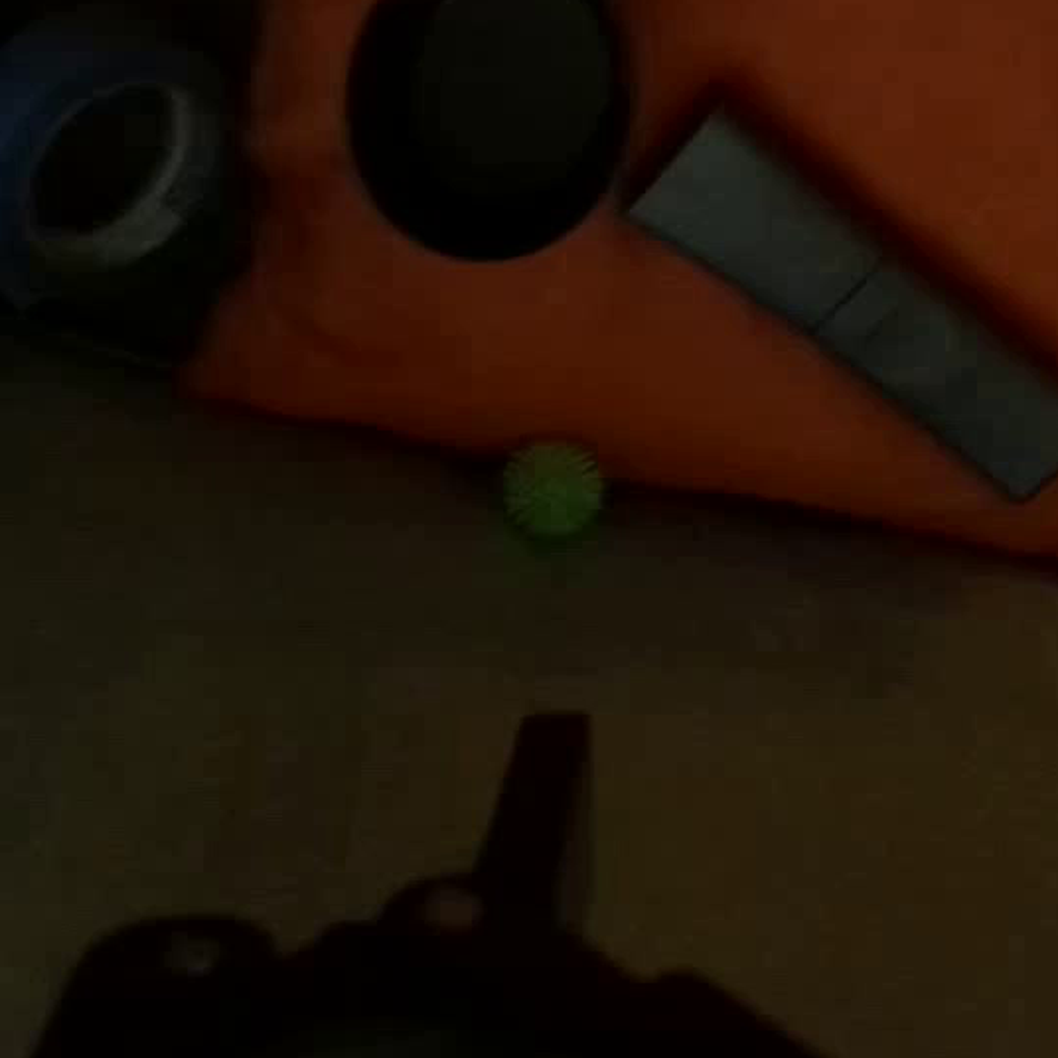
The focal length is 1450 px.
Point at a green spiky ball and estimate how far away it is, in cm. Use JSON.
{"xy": [551, 488], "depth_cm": 54.5}
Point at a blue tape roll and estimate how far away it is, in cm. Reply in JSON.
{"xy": [91, 160], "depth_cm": 54.9}
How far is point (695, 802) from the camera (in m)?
0.488
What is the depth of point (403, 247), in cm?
49.1
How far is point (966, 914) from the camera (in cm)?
48.6
